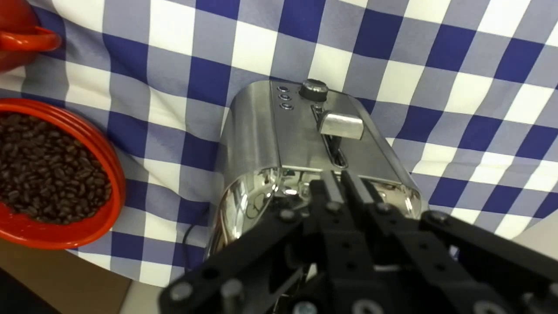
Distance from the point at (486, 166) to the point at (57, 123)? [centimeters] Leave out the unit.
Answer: 47.1
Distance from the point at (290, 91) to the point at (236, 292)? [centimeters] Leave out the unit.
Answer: 23.2
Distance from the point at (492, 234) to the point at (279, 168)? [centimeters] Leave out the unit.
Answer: 11.3
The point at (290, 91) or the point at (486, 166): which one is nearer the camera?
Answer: point at (290, 91)
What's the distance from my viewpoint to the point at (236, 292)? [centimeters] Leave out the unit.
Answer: 8.6
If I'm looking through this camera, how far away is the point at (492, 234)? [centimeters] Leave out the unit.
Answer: 11.1
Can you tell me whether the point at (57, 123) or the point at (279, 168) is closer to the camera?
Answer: point at (279, 168)
